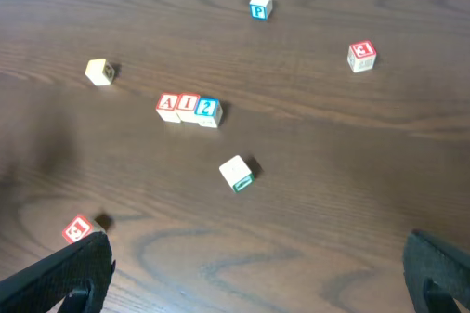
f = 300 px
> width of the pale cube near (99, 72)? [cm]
5.0
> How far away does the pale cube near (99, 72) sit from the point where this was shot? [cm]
49.1
